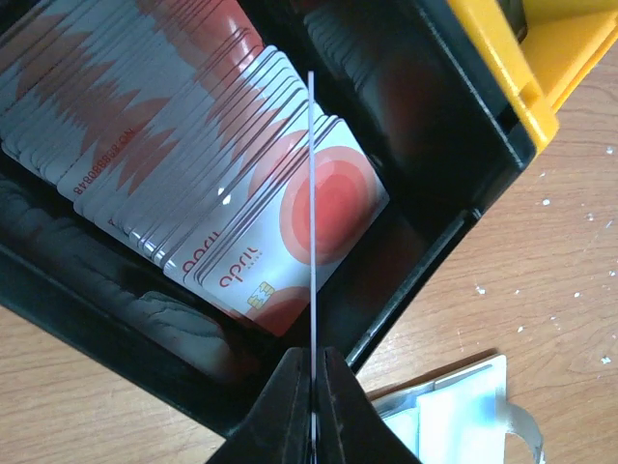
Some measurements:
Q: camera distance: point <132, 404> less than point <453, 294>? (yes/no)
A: yes
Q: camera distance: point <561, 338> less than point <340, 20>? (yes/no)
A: no
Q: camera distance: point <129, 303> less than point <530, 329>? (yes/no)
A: yes
